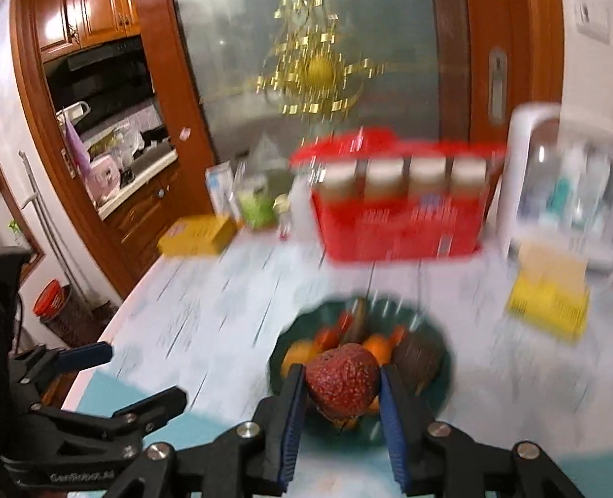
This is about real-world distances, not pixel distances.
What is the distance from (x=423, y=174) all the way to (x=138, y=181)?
1.498 m

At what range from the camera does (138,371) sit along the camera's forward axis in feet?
1.476

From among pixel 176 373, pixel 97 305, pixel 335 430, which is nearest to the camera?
pixel 335 430

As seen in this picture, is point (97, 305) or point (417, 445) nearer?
point (417, 445)

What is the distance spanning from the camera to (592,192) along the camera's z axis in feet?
1.107

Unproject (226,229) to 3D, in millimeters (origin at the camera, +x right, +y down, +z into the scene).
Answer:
(-188, -50, 695)

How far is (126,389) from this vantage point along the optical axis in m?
0.422

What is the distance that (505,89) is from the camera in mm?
433

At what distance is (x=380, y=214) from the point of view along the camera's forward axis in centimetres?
45.7

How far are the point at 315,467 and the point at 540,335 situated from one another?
1.234 ft

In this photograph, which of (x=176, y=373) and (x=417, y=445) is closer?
(x=417, y=445)

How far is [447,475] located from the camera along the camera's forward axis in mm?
50

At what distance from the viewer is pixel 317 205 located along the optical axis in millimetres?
484

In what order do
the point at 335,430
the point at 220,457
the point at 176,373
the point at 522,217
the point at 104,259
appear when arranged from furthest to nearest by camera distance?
the point at 104,259 → the point at 176,373 → the point at 522,217 → the point at 335,430 → the point at 220,457

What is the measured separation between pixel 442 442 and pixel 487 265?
0.511 metres

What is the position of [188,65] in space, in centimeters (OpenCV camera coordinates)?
(-29.0, -44.7, 58.6)

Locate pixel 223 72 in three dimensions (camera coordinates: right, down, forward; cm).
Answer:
(-20.1, -41.4, 59.6)

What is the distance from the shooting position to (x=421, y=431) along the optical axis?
71mm

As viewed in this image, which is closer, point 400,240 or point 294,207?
point 400,240

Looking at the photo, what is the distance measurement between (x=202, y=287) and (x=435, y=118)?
0.602 meters

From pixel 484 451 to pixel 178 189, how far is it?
1934 mm

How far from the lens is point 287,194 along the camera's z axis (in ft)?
2.232

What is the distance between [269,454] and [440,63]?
65.1 centimetres
